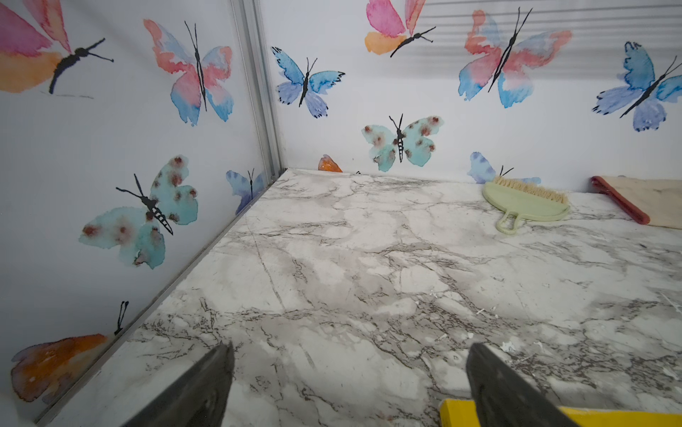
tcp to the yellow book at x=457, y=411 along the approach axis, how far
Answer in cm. Roughly 2.7 centimeters
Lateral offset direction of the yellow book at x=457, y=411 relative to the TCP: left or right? Right
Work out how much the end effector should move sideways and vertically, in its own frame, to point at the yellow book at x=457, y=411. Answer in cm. 7.8 centimeters right, 9.8 centimeters down
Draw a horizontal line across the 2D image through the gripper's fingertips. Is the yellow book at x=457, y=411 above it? No
